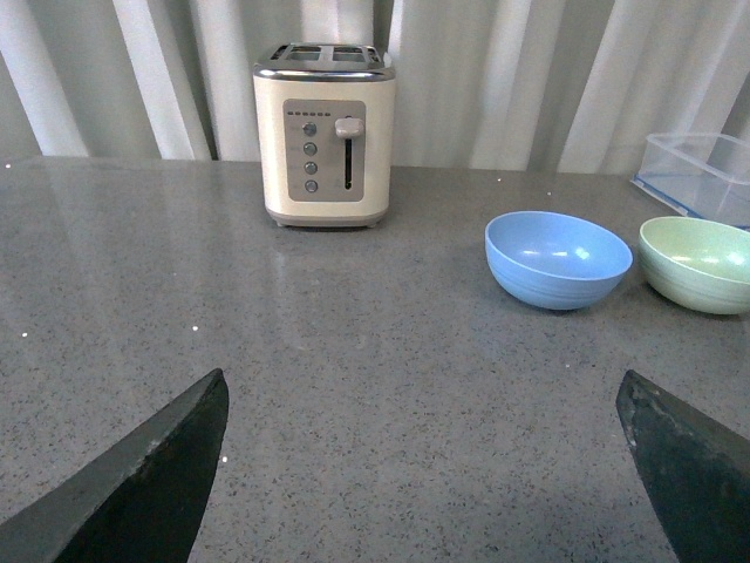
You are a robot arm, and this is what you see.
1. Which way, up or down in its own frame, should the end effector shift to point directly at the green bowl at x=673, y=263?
Down
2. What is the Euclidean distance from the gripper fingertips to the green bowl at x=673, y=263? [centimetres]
41.2 centimeters
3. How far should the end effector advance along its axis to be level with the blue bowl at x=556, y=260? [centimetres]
35.8 centimeters
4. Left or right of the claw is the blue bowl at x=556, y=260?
Right
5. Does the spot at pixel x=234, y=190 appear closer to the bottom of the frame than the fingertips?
No
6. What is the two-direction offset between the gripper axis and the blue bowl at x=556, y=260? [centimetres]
Right: 18.1 centimeters, down: 14.9 centimeters
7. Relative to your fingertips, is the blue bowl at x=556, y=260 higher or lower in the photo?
Higher
